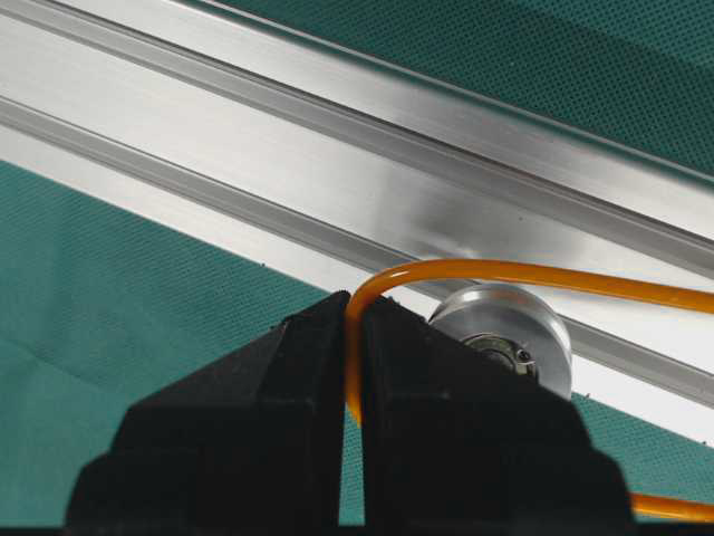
Input: What's the z-distance of the silver pulley at column 505, row 326 from the camera? Reply in plain English.
Output: Judging by eye, the silver pulley at column 505, row 326 is 13.9 cm from the camera.
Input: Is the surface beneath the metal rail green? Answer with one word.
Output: Yes
Input: How much is the distance from the silver pulley at column 505, row 326 to the point at column 569, row 168? Reply in plain English.
Output: The point at column 569, row 168 lies at a distance from the silver pulley at column 505, row 326 of about 4.0 cm.
Input: Checking: how far is the point at column 690, row 135 from the point at column 175, row 185? Reply in plain English.
Output: The 3D distance between the point at column 690, row 135 and the point at column 175, row 185 comes to 12.8 cm.
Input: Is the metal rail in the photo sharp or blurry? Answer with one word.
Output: Sharp
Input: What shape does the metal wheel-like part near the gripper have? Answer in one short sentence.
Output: It is round, like a short cylinder.
Input: Taking the point at column 690, row 135 as the reference, how far behind it is the point at column 153, row 262 in depth? Reply in plain English.
Output: The point at column 153, row 262 is farther from the camera than the point at column 690, row 135 by 5.2 cm.
